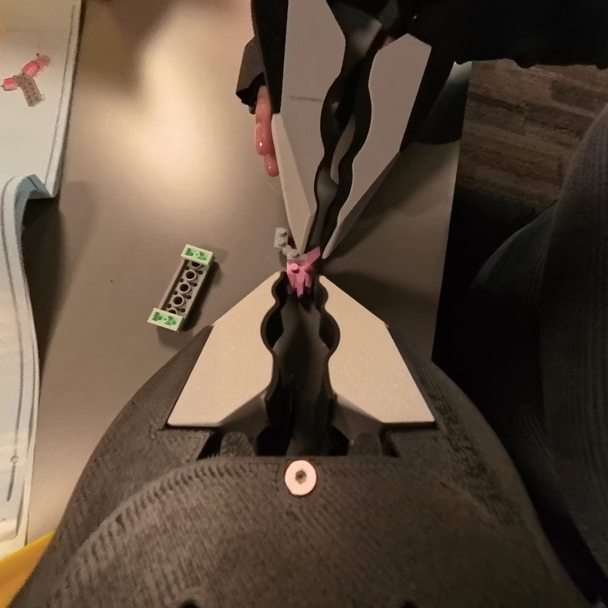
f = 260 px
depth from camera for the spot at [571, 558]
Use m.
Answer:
It's roughly 0.176 metres from the lens.
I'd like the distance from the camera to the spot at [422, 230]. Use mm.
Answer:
The camera is 174 millimetres from the spot at [422, 230].
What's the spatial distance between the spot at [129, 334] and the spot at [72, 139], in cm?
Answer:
Estimated: 14.3 centimetres.
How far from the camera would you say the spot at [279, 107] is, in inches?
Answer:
The depth is 4.3 inches.
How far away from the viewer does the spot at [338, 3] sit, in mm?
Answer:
108 millimetres from the camera.
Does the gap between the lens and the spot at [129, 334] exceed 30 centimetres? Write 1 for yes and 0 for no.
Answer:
0
